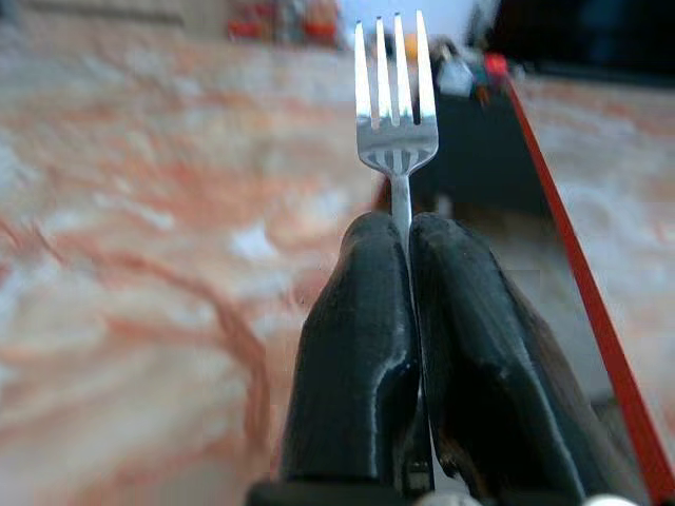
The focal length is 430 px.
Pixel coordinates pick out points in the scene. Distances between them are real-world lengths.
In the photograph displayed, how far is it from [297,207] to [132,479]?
0.710ft

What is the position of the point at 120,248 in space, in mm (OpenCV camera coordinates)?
(-134, -1, 262)

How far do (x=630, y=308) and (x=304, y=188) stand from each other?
0.24m

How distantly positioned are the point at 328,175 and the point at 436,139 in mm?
262

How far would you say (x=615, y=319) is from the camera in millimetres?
251

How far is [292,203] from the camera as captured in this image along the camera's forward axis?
331mm

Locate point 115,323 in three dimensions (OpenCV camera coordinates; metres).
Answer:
(-0.109, 0.036, 0.209)

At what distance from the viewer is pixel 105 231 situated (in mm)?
276

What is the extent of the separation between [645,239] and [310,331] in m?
0.37

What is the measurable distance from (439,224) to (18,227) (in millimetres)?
294

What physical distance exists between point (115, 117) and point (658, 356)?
48.8 cm

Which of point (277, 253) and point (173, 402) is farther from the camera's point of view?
point (277, 253)

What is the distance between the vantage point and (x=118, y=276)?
0.24 meters

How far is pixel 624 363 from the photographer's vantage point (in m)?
0.22

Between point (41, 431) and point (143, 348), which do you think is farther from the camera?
point (143, 348)

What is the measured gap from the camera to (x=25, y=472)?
144mm

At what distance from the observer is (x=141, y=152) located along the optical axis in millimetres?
376

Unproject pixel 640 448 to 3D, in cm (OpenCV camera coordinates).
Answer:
(13.4, 8.8, 18.8)

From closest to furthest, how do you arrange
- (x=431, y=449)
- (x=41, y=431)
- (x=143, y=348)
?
(x=431, y=449)
(x=41, y=431)
(x=143, y=348)

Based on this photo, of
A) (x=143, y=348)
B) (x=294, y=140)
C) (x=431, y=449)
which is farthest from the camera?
(x=294, y=140)

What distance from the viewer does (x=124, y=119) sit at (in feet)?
1.42

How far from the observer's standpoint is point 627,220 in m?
0.37

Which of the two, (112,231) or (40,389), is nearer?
(40,389)
